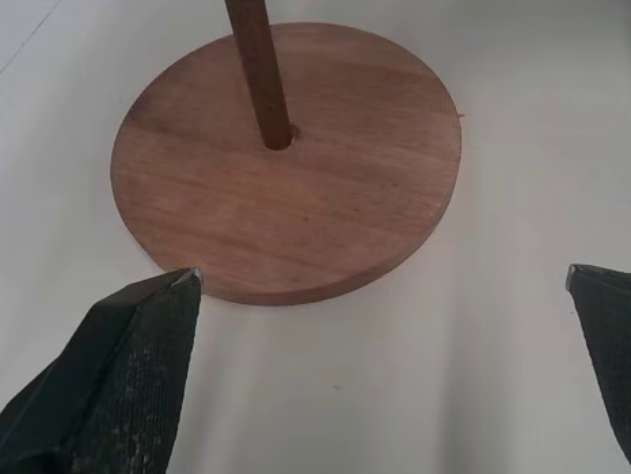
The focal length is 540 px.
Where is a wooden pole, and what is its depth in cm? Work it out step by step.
Position in the image: (251, 23)
Edge pixels: (232, 31), (267, 21)
Span in pixels = √((267 - 232)² + (31 - 21)²) = 36 px
True span ≈ 1.2 cm
Distance = focal length · true span / span in pixels = 540 · 1.2 / 36 = 18.0 cm
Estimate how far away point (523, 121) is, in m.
0.227
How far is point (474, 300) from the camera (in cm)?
18.4
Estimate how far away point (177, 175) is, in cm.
21.1
